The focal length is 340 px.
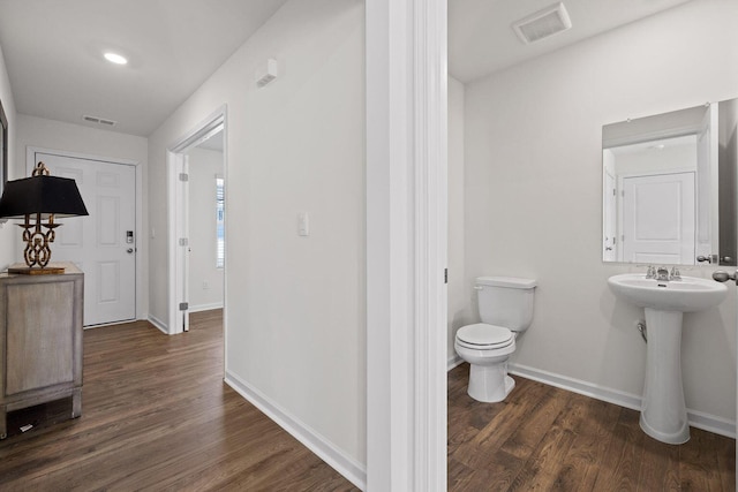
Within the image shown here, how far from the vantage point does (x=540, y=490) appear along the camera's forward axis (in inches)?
55.1

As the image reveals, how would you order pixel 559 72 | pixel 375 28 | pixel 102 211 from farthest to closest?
pixel 102 211 → pixel 559 72 → pixel 375 28

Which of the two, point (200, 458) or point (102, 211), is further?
point (102, 211)

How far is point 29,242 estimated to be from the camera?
2041mm

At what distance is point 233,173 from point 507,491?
236 centimetres

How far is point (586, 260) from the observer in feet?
7.36

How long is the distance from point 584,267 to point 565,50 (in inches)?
57.4

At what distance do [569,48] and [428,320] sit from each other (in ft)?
7.20

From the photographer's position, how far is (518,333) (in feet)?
8.22

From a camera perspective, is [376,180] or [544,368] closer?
[376,180]

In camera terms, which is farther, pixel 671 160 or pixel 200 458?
pixel 671 160

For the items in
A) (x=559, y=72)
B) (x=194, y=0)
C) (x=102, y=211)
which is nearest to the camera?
(x=194, y=0)

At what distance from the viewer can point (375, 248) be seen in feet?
4.27

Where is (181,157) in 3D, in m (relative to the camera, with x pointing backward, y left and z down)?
(-3.65, 1.99, -0.94)

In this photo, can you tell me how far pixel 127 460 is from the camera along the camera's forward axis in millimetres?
1600

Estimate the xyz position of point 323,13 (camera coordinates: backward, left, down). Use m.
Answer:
(-1.62, 0.22, -1.10)

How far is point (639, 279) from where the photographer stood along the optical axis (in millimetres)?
1893

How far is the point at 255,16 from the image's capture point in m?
2.01

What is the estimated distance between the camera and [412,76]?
1.22m

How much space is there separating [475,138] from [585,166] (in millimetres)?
834

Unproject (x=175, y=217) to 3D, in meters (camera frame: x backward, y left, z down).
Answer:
(-3.63, 2.04, -0.30)

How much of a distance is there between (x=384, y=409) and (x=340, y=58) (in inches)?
58.1

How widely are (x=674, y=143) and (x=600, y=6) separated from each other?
0.86 metres
